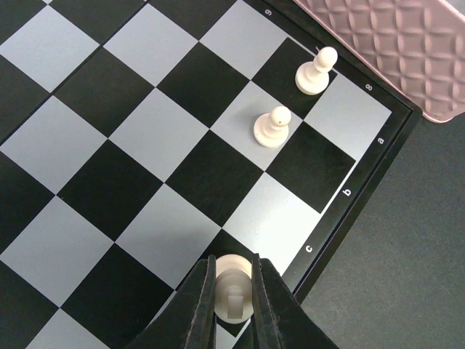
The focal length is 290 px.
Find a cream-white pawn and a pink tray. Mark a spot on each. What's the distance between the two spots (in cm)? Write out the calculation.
Cream-white pawn: pixel (312, 76), depth ≈ 13.0 cm
Pink tray: pixel (409, 40), depth ≈ 13.1 cm
Difference across the image ≈ 4.9 cm
Depth difference = 13.1 − 13.0 = 0.1 cm
Distance = √(difference across the image² + depth difference²) = √(4.9² + 0.1²) = 4.9 cm
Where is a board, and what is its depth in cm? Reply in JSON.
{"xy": [136, 172], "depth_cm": 12.2}
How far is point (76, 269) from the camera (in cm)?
11.3
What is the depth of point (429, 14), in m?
0.118
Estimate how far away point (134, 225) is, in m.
0.118
